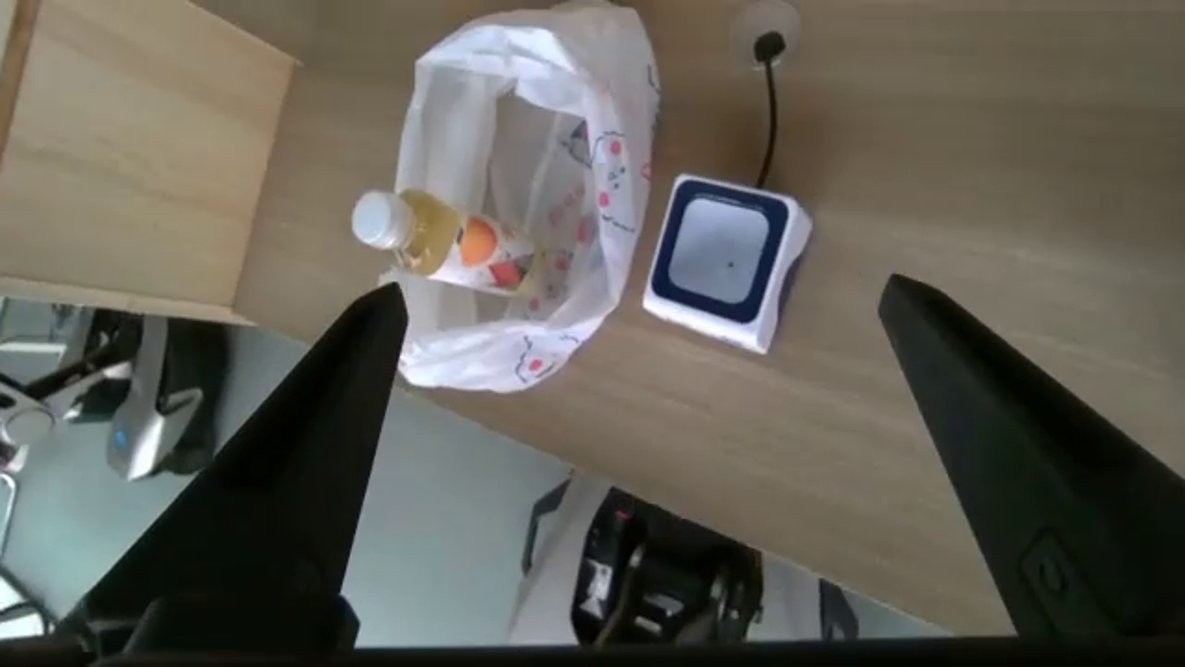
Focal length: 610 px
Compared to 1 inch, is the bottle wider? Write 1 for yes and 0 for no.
1
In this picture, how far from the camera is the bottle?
18.5 inches
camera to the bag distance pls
19.2 inches
